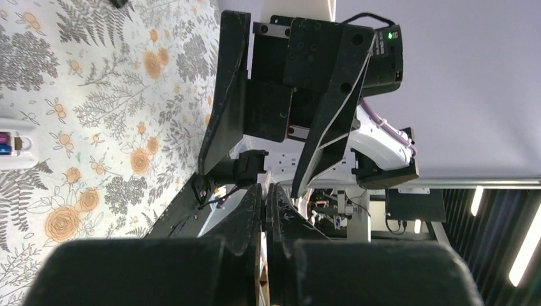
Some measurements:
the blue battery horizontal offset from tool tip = Left 24.1 centimeters
